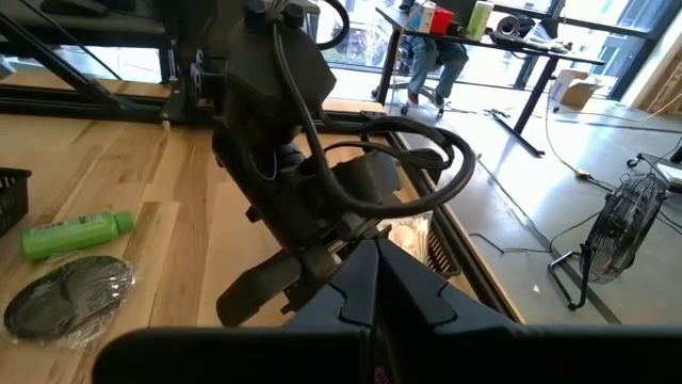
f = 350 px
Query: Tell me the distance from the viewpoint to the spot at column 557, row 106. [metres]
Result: 3.896 metres from the camera.
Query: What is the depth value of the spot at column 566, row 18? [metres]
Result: Somewhere near 3.688 metres.
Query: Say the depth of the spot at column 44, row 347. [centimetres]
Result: 29.3 centimetres or so.
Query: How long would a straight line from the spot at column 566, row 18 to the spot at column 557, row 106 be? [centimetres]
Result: Roughly 91.4 centimetres in a straight line.
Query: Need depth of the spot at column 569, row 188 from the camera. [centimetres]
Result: About 254.3 centimetres.
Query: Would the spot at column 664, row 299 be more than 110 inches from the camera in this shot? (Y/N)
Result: N.
